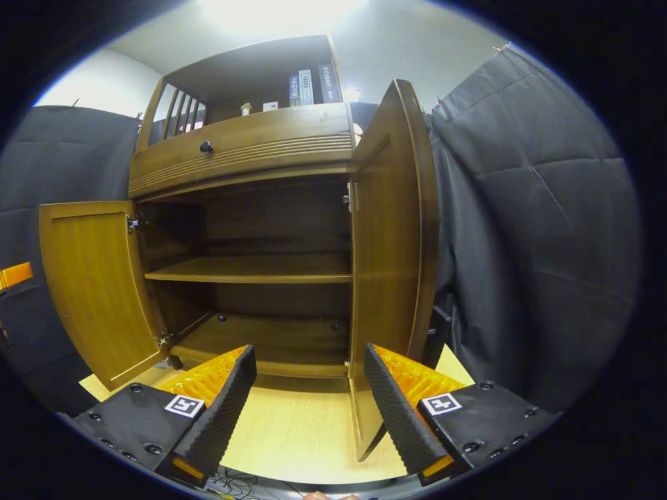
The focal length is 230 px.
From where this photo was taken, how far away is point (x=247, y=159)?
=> 37.3 centimeters.
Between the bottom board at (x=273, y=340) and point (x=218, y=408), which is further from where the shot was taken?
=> The bottom board at (x=273, y=340).
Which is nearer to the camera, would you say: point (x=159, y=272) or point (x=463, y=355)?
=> Point (x=159, y=272).
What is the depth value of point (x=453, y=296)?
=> 112.7 centimeters.
